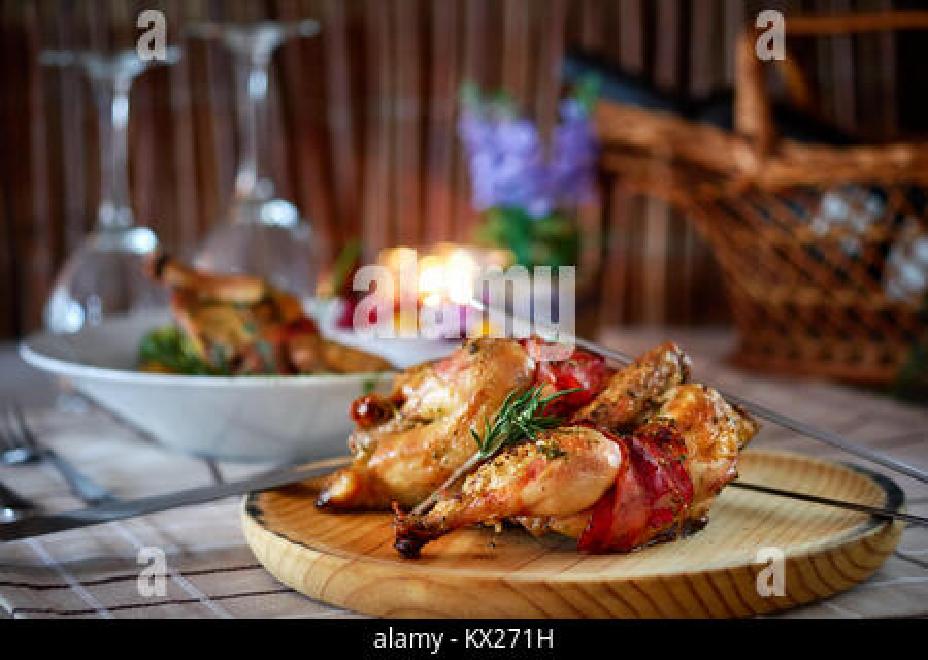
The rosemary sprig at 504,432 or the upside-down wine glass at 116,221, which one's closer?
The rosemary sprig.

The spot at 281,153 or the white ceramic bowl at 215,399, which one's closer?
The white ceramic bowl at 215,399.

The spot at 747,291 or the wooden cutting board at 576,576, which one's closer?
The wooden cutting board at 576,576.

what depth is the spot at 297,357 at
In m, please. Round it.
Roughly 0.94m.

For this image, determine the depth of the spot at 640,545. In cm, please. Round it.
Roughly 68cm.

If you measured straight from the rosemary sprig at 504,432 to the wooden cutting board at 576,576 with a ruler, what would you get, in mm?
Roughly 83mm.

